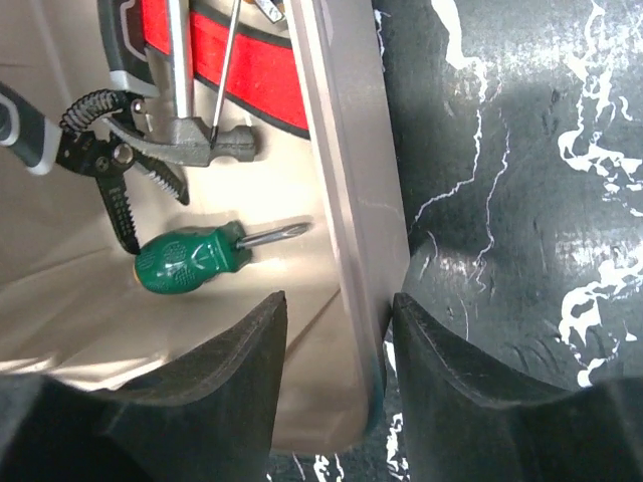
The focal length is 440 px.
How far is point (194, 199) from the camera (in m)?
0.241
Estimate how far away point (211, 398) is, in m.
0.067
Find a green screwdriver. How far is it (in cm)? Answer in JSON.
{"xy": [194, 253], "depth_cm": 21.7}
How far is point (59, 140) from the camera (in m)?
0.175
